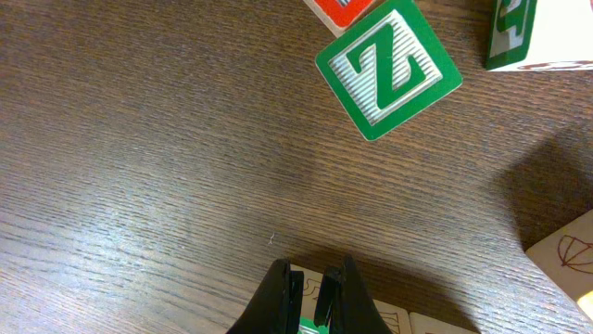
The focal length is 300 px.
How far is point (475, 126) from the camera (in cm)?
10.7
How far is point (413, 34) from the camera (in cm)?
7.9
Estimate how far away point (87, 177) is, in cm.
15.6
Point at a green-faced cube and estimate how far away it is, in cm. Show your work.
Position in the image: (385, 65)
Opposite edges: (358, 23), (416, 113)
Apparent size = √((416 − 358)² + (113 − 23)²) = 107 px
Physical size ≈ 2.9 cm
Distance from the camera = focal length × physical size / apparent size = 300 × 2.9 / 107 = 8.1 cm
